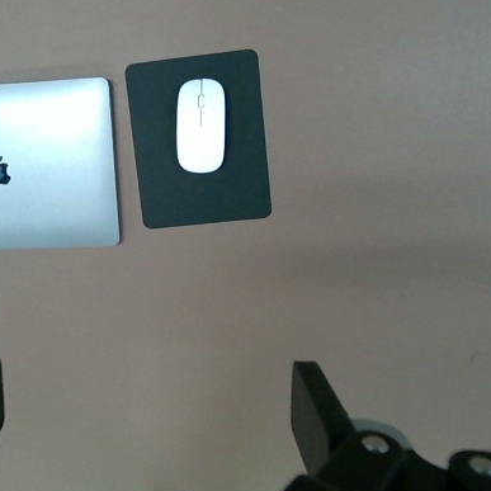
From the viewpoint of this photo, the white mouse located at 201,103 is 59 centimetres away.
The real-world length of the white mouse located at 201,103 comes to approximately 11 centimetres.
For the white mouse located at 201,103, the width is 6 centimetres.
